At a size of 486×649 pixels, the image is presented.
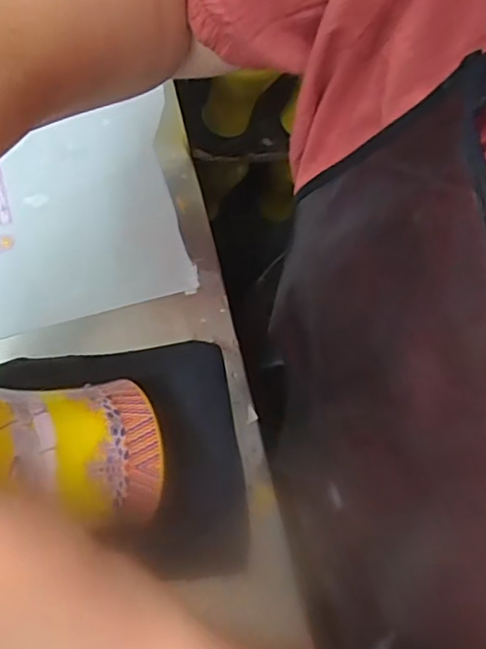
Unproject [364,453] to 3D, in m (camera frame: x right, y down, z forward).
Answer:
(0.054, 0.059, 0.300)

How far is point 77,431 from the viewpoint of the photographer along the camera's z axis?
0.25 metres

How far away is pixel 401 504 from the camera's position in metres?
0.28

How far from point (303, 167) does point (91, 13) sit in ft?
0.50

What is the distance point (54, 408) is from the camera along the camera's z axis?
0.818 feet

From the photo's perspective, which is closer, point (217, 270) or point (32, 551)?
point (32, 551)

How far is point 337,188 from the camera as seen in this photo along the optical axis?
0.29 meters

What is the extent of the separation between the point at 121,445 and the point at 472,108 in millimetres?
189

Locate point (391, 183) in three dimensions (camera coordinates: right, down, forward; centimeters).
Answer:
(5.8, -5.9, 25.4)

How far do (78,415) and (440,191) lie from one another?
6.65 inches

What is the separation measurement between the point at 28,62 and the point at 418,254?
0.530ft

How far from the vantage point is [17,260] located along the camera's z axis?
402 millimetres

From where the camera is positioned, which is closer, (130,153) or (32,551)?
(32,551)

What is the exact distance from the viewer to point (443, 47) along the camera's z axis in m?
0.24

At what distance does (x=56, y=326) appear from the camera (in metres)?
0.39

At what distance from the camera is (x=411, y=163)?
0.24 metres

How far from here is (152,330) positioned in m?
0.41

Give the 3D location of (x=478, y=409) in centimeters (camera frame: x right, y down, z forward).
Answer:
(7.5, 2.7, 21.9)

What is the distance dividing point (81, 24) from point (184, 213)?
0.737 feet

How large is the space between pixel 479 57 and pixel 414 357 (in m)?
0.11
